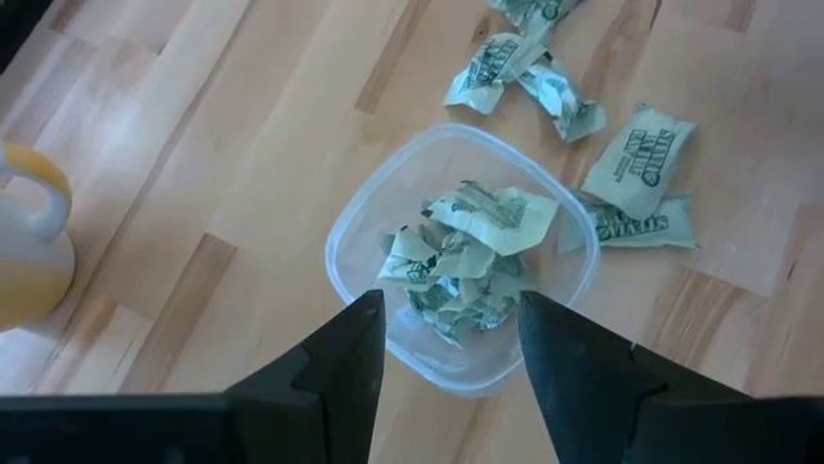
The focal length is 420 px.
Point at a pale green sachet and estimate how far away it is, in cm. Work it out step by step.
Pixel: (634, 172)
Edges: (612, 143), (672, 176)
Size in pixels = √((672 - 612)² + (176 - 143)²) = 68 px
True size ≈ 3.0 cm
Distance = focal length · true size / size in pixels = 420 · 3.0 / 68 = 18.5 cm
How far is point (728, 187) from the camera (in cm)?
19.5
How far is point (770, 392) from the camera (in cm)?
17.4
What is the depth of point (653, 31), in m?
0.218
